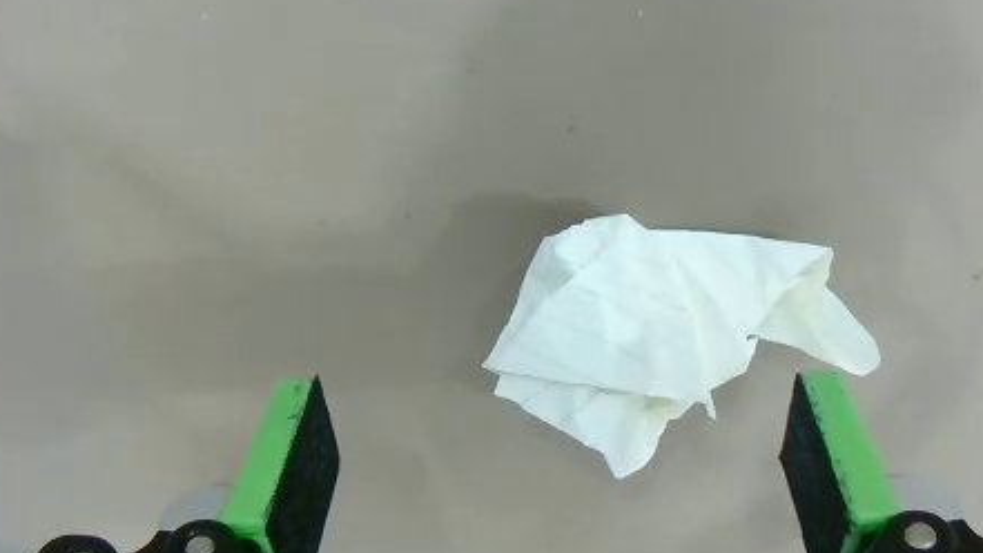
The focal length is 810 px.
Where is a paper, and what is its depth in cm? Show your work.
Location: (634, 319)
Endpoints: (621, 216), (700, 403)
Apparent span = √((700 - 621)² + (403 - 216)²) = 203 px
True span ≈ 4.1 cm
Depth = focal length × true span / apparent span = 810 × 4.1 / 203 = 16.4 cm
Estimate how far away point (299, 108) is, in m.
0.17
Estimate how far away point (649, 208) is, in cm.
17.8
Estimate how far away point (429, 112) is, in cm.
17.0
